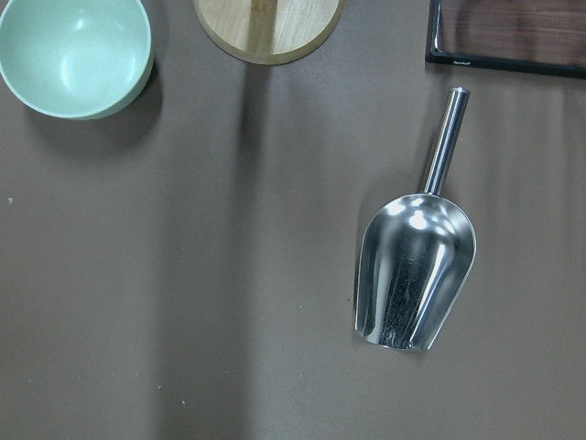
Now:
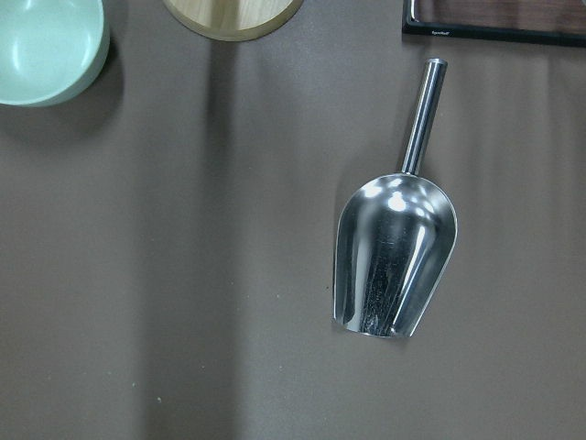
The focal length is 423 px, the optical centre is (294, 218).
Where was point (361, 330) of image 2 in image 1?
[380, 342]
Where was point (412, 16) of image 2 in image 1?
[436, 47]
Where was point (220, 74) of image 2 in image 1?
[253, 95]
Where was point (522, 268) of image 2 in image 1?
[536, 288]
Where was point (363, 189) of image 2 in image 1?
[386, 207]
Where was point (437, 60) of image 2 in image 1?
[460, 89]
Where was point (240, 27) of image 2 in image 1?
[274, 51]
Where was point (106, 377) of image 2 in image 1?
[133, 379]
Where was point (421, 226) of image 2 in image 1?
[441, 244]
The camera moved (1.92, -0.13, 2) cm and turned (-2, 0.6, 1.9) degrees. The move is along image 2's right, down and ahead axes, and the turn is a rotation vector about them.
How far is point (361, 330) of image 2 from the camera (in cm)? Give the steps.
In image 1: (380, 342)
Lens distortion: small
With the camera's turn undone = (380, 342) rotated by (2, -0.6, -1.9) degrees = (378, 323)
Parallax in x = 378 − 361 = 17 px
Pixels from centre = 378 − 294 = 84 px
Depth = (focal length × move right − pixels from centre × move ahead) ÷ parallax = (423 × 1.92 − 84 × 2) ÷ 17 = (812.16 − 168) ÷ 17 = 644.16 ÷ 17 = 37.9 cm
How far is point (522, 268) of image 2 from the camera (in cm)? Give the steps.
In image 1: (536, 288)
Lens distortion: small
With the camera's turn undone = (536, 288) rotated by (2, -0.6, -1.9) degrees = (531, 265)
Parallax in x = 531 − 522 = 9 px, too small to triangulate
Estimated depth ≈ 38.9 cm
